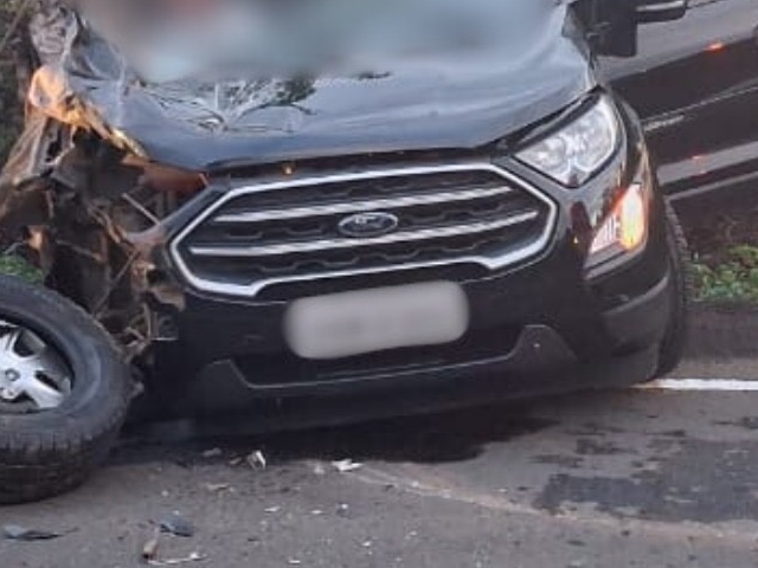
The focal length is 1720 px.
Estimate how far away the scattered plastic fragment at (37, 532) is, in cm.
456.6
